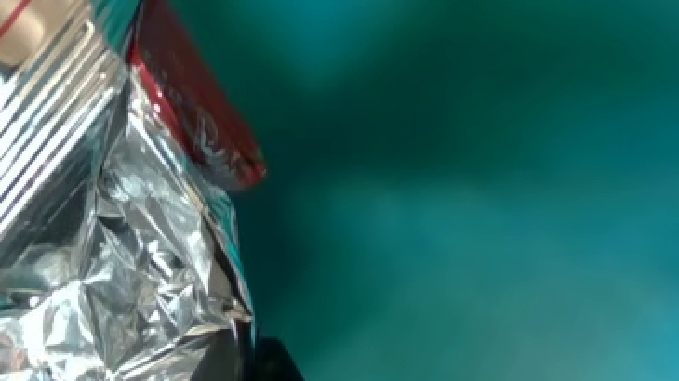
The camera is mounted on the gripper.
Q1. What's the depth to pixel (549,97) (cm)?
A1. 10.7

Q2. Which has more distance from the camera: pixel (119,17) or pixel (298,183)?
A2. pixel (298,183)

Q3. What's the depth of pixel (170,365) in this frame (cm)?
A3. 9.8

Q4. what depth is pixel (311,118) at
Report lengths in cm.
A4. 12.0

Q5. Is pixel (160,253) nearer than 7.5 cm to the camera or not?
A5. Nope

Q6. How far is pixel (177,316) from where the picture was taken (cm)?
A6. 9.6

